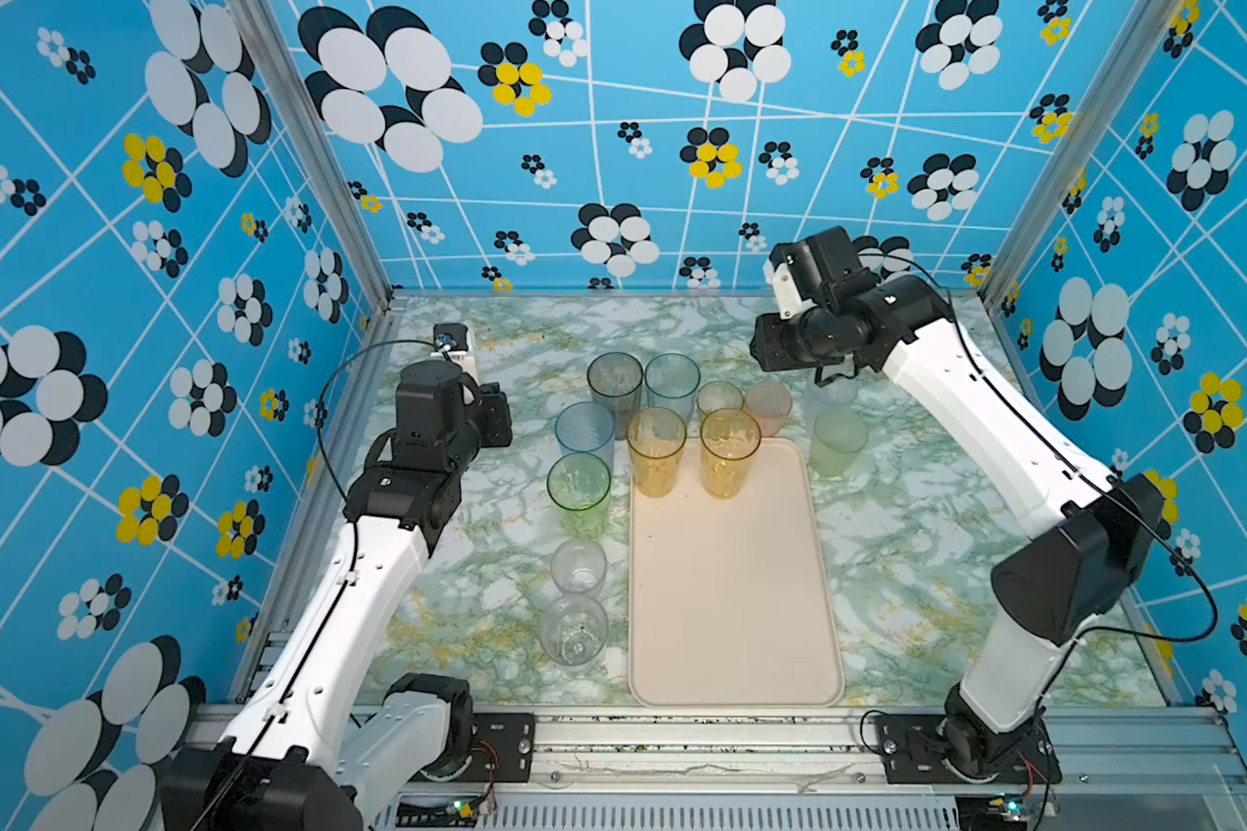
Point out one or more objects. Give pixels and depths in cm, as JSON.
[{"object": "beige plastic tray", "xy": [727, 599], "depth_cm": 85.7}, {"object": "green clear glass", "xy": [578, 494], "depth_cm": 83.6}, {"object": "small clear glass", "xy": [578, 564], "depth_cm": 89.0}, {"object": "green frosted glass", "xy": [832, 457], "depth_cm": 97.7}, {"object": "large clear glass", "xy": [573, 628], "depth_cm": 83.8}]
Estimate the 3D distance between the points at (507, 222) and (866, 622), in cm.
85.8
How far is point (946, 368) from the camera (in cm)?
52.4
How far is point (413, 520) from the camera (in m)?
0.53
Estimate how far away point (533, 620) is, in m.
0.85
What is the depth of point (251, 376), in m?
0.90
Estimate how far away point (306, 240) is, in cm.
102.3
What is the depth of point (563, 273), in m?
1.25
